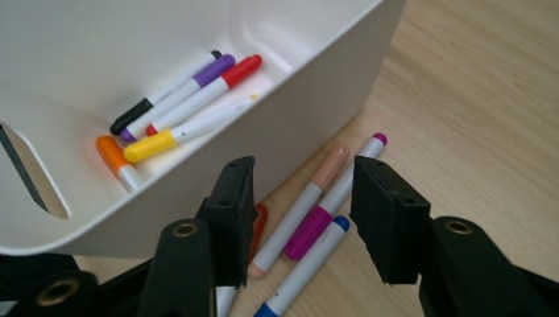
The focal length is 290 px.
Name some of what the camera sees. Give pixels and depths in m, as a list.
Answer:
- bin wall [290,99]: 0.139 m
- peach marker [299,213]: 0.233 m
- blue marker [310,264]: 0.218 m
- magenta marker [326,218]: 0.229 m

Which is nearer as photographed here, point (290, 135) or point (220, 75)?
point (290, 135)

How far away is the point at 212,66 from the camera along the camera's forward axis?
285mm

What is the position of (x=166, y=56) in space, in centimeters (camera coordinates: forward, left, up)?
(27.9, 11.0, 10.0)

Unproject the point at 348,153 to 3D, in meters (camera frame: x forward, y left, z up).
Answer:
(0.256, -0.062, 0.004)

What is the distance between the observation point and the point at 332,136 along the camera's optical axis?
0.887 feet

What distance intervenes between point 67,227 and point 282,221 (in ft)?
0.465

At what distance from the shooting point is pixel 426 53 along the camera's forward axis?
299mm

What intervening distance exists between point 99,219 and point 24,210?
2.53 inches

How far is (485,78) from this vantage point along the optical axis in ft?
0.927

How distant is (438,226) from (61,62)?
10.68 inches

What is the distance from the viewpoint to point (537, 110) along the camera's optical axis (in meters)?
0.266

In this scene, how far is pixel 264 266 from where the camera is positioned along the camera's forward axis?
0.723 feet

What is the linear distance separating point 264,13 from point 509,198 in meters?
0.285

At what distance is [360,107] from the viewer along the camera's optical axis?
10.24 inches

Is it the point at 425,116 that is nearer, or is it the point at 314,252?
the point at 314,252

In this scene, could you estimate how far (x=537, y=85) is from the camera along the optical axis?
27.5cm
